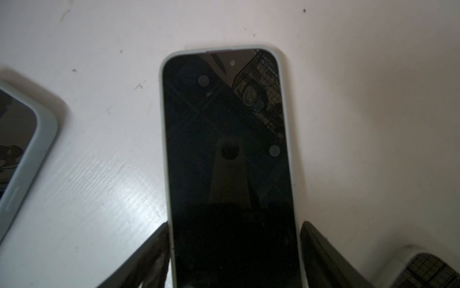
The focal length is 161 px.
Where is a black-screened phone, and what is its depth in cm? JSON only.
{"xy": [226, 149], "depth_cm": 9.9}
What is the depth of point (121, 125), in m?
0.112
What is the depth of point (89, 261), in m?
0.108
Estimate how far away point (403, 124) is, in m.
0.104
